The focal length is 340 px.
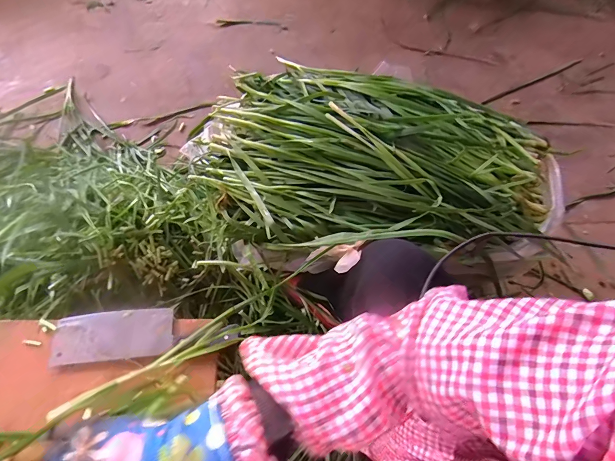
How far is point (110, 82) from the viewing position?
1.132m

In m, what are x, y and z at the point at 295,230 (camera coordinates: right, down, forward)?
(-0.019, 0.000, 0.542)

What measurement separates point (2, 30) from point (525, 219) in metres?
1.729

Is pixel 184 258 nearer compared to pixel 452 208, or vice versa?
pixel 452 208

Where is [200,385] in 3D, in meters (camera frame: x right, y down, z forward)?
(-0.153, 0.223, 0.487)

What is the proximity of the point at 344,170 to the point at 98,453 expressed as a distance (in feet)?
1.486

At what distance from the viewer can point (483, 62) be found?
4.536 feet

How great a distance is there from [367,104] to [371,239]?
0.285 metres

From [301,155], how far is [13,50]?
128.6cm

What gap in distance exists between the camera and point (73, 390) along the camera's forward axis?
49.1 cm

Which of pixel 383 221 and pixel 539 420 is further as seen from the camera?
pixel 383 221

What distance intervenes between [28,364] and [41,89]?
40.06 inches

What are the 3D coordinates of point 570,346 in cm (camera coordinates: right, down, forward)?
(16.0, 7.1, 20.7)

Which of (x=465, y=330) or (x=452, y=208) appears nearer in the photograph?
(x=465, y=330)

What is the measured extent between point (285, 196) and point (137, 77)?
3.031ft

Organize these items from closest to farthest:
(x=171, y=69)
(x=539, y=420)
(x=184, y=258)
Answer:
1. (x=539, y=420)
2. (x=184, y=258)
3. (x=171, y=69)

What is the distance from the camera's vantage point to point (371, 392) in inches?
10.38

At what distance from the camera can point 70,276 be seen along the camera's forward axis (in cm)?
65.7

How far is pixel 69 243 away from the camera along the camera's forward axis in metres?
0.648

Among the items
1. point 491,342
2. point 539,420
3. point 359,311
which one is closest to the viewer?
point 539,420

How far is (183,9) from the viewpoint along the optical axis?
4.223ft

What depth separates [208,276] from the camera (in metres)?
0.760

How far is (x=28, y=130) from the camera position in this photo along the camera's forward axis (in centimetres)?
103.1
